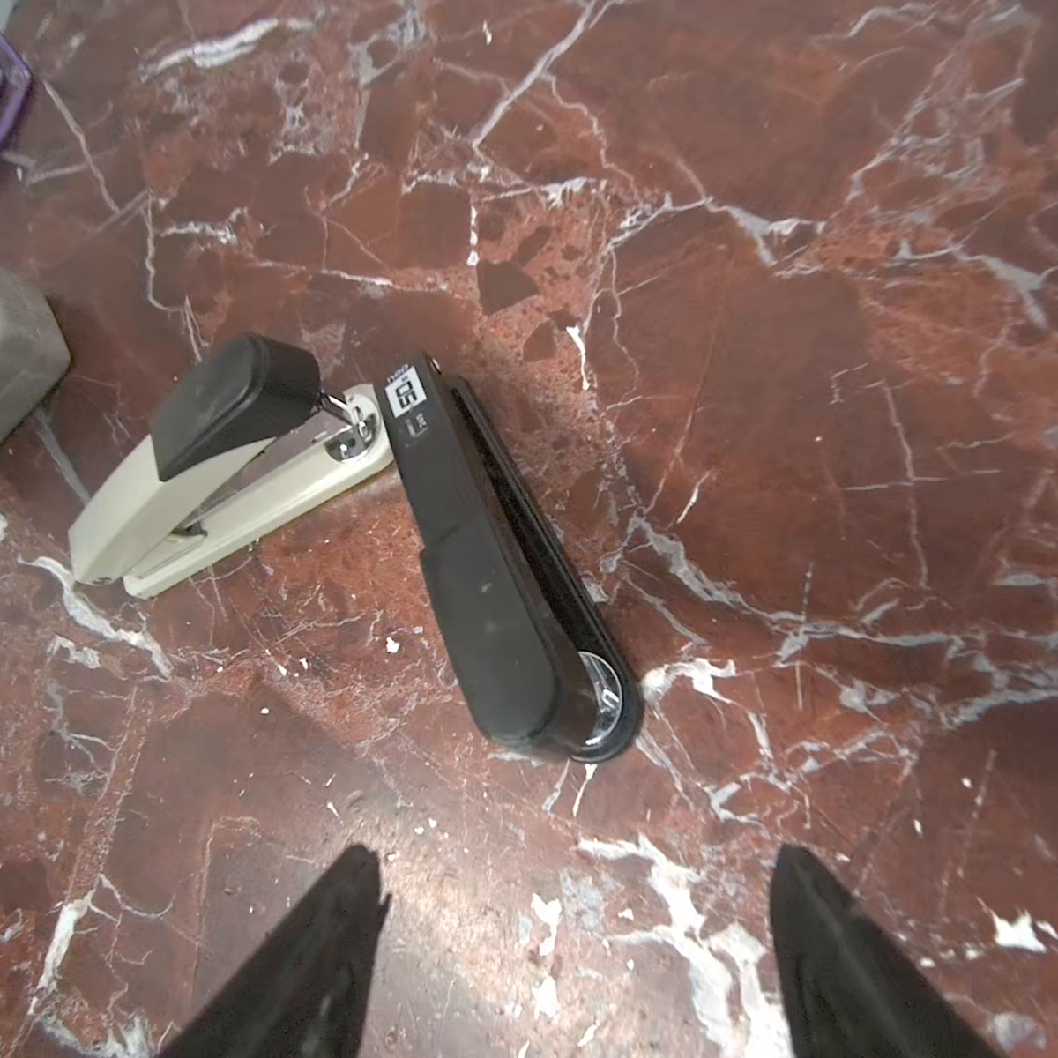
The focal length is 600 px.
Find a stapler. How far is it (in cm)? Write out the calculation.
Location: (152, 531)
Endpoints: (172, 390), (255, 540)
Size in the image = √((255 − 172)² + (540 − 390)²) = 171 px
Real size ≈ 7.2 cm
Depth = focal length × real size / size in the image = 600 × 7.2 / 171 = 25.3 cm
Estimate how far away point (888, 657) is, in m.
0.19
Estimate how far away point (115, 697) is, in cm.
27.8
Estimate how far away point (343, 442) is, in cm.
25.3
